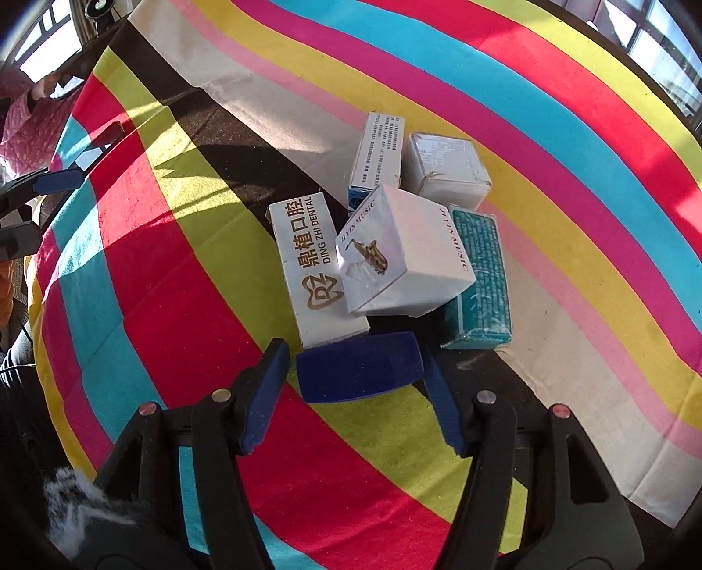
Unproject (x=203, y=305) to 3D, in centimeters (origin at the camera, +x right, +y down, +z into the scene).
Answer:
(-8.3, 1.8, 12.9)

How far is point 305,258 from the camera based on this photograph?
126 millimetres

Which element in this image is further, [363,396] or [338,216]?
[338,216]

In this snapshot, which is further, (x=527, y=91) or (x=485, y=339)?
(x=527, y=91)

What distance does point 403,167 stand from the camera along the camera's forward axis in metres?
0.148

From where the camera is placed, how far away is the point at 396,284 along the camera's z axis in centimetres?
9.2

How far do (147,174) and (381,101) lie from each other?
215mm

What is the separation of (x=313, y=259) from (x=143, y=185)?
0.563 ft

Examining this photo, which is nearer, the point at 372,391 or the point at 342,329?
the point at 372,391

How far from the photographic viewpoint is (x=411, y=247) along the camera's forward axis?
91 mm

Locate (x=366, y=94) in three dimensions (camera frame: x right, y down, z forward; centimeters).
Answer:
(0.9, -16.2, 20.9)

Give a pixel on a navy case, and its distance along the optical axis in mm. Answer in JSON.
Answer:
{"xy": [360, 366], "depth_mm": 97}

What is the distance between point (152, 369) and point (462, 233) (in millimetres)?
182

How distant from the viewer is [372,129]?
145 mm

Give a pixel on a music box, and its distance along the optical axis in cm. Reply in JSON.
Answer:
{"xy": [395, 254], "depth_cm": 9.1}

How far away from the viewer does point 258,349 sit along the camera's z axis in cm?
12.3

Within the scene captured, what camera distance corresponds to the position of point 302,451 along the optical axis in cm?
10.5

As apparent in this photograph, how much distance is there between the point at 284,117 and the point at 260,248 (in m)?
0.127

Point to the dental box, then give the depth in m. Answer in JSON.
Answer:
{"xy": [307, 268], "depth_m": 0.124}

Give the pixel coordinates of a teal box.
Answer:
[481, 281]

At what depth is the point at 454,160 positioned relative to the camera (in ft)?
0.454
